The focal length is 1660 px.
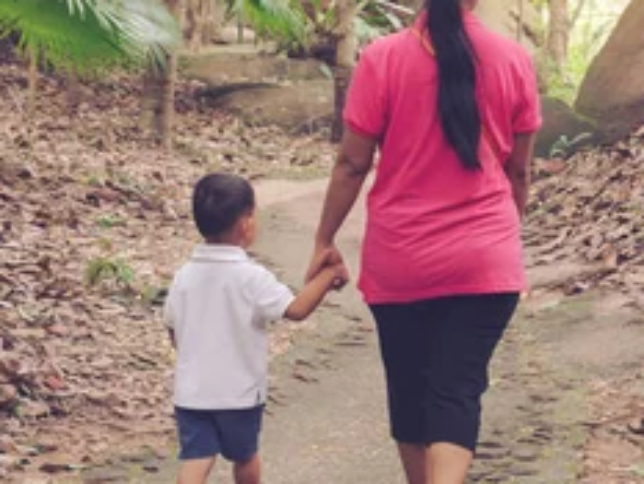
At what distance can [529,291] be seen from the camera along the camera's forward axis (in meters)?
9.33

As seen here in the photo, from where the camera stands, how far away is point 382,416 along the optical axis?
22.9 ft

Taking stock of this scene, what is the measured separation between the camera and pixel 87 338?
776 cm

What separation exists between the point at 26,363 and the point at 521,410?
208cm

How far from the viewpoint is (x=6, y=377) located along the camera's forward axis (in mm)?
6813

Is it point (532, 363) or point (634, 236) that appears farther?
point (634, 236)

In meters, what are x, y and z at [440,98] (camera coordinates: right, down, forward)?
(0.33, -0.40, 4.57)

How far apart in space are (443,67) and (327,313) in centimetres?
450

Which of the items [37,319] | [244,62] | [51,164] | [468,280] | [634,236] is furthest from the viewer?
[244,62]

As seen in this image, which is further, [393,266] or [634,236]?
[634,236]

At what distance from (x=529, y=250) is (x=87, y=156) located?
403cm

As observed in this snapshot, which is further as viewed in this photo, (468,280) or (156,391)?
(156,391)

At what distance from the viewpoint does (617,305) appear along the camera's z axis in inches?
337

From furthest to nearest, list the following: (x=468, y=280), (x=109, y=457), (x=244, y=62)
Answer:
(x=244, y=62)
(x=109, y=457)
(x=468, y=280)

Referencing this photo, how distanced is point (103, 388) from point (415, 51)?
3.00 m

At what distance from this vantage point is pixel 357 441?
6.57 m

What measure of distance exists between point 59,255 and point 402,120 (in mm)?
4770

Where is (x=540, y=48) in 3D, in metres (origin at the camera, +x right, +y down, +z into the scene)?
(3.32, -2.94, 25.11)

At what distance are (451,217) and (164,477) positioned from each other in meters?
1.95

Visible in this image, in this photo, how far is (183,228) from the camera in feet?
36.2

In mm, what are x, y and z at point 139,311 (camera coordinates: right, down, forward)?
(-919, 347, 8415)

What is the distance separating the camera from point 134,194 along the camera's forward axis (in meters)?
11.5

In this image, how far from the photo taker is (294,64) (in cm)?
1896
